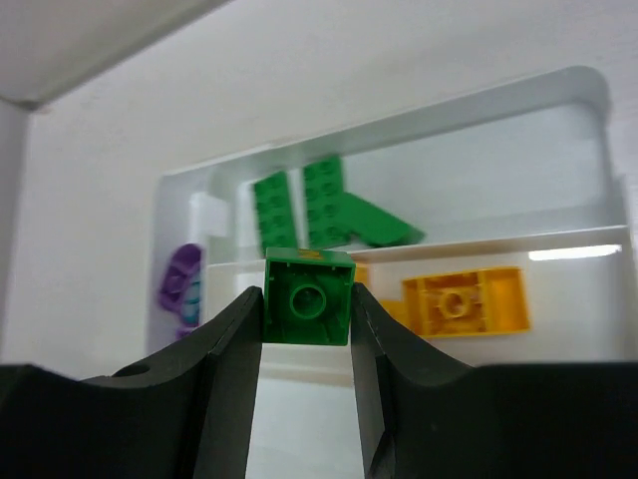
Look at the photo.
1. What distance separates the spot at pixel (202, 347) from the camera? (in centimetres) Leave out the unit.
8.7
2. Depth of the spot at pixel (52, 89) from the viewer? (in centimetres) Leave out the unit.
58.6
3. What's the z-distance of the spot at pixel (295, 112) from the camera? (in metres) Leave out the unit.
0.323
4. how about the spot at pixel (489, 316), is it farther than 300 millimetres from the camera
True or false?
false
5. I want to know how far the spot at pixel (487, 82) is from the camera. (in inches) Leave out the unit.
9.5
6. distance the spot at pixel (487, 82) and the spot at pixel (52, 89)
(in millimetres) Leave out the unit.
627
